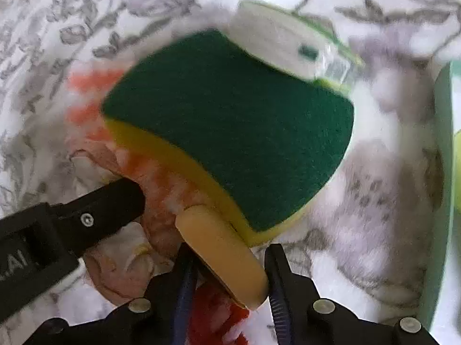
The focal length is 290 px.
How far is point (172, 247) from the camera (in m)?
0.110
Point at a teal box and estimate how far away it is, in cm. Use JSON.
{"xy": [448, 188], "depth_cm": 9.7}
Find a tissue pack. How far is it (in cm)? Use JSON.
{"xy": [284, 39], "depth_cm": 10.1}
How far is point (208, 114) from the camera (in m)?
0.110
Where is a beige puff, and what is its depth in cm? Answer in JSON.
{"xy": [222, 248], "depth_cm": 9.9}
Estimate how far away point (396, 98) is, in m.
0.137
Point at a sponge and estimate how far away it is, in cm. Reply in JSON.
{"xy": [232, 125], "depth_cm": 10.7}
